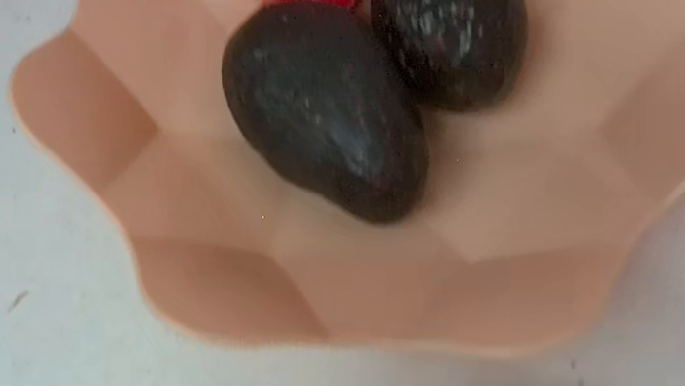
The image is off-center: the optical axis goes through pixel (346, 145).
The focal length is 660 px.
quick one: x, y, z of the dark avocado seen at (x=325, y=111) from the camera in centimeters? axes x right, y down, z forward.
(0.1, -1.3, 22.2)
